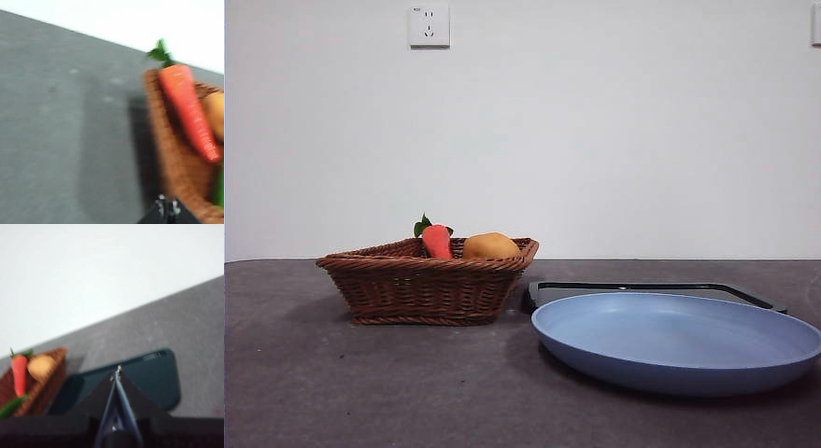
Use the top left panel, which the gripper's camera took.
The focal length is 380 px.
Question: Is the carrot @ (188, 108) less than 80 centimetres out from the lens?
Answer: Yes.

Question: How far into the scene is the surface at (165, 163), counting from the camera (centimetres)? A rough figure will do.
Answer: 32 centimetres or so.

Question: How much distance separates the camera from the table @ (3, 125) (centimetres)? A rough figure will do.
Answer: 41 centimetres, roughly.

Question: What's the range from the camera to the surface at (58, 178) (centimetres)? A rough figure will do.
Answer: The surface at (58, 178) sits about 36 centimetres away.

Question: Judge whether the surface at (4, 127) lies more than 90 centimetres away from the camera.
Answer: No.

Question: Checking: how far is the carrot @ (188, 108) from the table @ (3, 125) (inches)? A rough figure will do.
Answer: Best guess: 8 inches.

